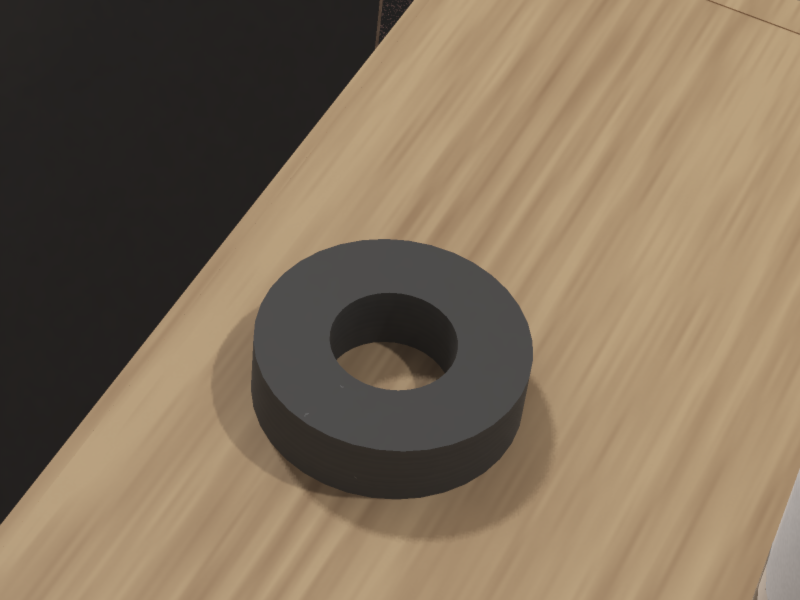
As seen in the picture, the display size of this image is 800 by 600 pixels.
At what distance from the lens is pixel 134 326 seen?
4.426 feet

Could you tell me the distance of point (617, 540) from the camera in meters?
0.525

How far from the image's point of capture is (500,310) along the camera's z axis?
1.793 feet

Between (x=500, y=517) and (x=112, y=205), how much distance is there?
741 millimetres

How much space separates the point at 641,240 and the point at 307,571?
14.5cm

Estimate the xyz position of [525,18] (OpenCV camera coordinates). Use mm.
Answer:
(38, -85, 653)

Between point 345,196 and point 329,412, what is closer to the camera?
point 329,412

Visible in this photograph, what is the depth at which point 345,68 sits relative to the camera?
1.629 m

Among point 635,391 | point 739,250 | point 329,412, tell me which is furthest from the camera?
point 739,250

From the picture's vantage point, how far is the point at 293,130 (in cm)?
154.8

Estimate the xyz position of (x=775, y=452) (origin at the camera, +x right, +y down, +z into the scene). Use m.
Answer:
(0.095, 0.039, 0.548)

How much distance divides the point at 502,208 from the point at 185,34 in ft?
2.258

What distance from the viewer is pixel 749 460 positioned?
54.5 centimetres

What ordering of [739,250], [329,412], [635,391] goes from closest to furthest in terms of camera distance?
[329,412]
[635,391]
[739,250]

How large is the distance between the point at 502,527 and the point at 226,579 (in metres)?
0.068

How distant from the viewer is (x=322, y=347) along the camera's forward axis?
0.533m

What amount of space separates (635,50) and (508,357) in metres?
0.149

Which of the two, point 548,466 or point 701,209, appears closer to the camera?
point 548,466

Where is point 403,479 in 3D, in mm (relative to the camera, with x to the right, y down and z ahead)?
(1, 43, 522)

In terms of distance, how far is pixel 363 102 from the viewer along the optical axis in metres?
0.622

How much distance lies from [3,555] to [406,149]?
6.83 inches

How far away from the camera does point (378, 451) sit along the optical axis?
0.514 meters

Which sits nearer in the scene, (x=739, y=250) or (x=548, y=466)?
(x=548, y=466)
